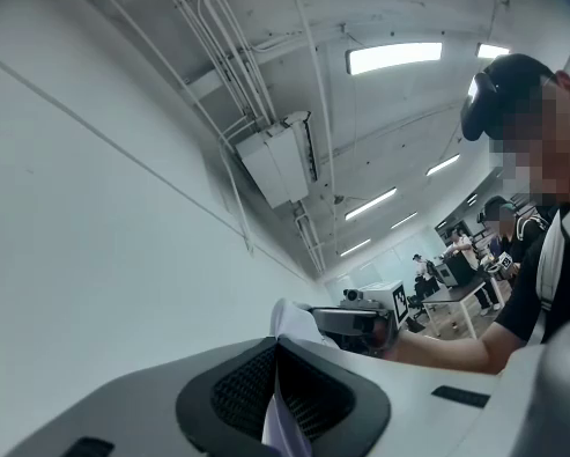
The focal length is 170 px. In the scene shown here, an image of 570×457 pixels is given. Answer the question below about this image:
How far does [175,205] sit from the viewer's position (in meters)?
0.378

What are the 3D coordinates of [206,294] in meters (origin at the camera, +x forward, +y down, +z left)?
(0.392, 0.164, 0.198)

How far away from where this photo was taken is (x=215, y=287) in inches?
16.91

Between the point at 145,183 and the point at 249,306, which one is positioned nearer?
the point at 145,183

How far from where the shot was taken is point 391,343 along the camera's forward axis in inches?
7.94

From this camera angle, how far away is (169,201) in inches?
14.41

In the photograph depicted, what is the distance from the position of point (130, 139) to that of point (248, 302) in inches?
21.71

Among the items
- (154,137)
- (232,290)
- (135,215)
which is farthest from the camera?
(232,290)

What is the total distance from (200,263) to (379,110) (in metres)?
2.073

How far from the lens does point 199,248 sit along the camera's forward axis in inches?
16.55

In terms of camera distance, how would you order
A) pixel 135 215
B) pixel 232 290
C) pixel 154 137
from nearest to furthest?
pixel 135 215, pixel 154 137, pixel 232 290

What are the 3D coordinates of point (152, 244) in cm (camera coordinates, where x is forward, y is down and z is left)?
(30.3, 2.7, 27.4)

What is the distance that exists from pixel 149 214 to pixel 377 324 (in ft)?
1.509

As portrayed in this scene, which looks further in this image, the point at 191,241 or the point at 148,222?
the point at 191,241

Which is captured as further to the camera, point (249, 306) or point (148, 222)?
point (249, 306)

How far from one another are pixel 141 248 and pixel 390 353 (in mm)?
476

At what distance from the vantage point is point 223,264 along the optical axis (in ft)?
1.597

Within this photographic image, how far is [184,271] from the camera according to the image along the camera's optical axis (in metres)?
0.358

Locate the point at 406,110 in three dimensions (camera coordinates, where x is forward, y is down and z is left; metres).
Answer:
(1.461, -1.243, -1.246)

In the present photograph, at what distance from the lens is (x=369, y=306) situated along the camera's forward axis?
0.246 metres

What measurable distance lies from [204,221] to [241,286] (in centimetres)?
23.4

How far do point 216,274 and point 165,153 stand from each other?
34.9cm

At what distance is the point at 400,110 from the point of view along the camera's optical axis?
4.818 ft
